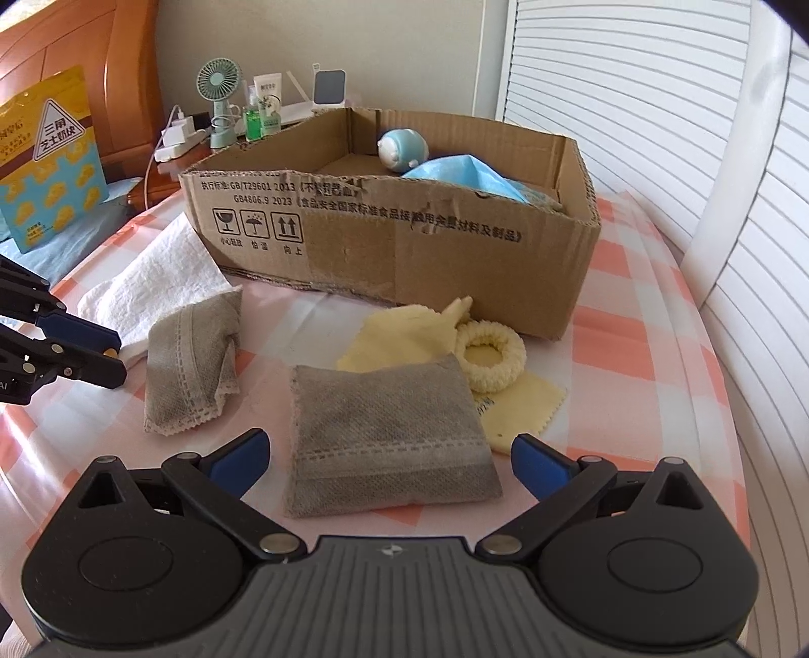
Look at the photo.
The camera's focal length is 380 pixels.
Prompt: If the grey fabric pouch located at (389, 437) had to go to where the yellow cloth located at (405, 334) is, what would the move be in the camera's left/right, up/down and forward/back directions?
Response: right: 0.7cm; up: 4.0cm; forward: 3.4cm

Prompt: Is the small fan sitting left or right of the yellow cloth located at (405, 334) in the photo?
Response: left

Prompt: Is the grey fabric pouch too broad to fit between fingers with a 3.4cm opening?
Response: yes

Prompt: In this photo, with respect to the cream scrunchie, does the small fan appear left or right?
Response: left

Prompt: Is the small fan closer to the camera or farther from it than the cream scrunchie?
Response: farther

